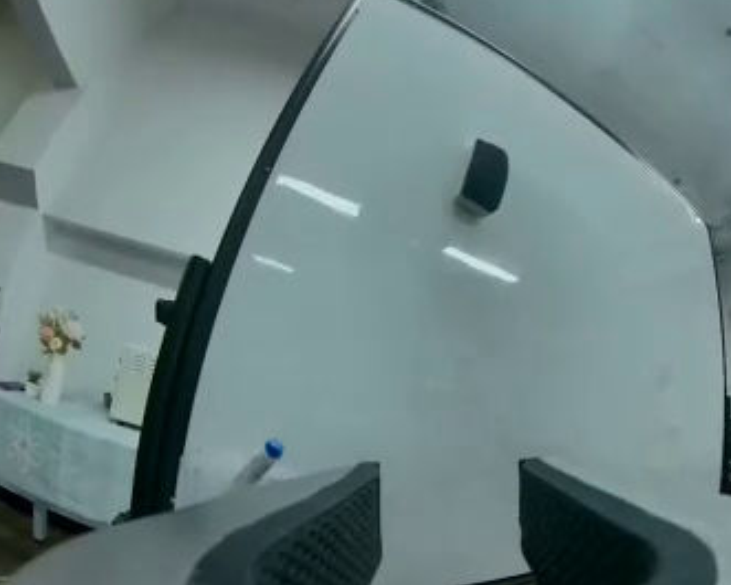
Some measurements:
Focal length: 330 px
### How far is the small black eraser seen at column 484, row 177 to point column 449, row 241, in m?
0.101 m.

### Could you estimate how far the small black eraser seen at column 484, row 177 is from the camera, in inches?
16.2 in.

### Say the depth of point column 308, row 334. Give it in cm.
34.9 cm.

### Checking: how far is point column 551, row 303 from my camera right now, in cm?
44.9 cm.

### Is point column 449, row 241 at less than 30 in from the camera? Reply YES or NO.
YES.

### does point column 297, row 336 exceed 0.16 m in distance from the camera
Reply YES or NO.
YES.

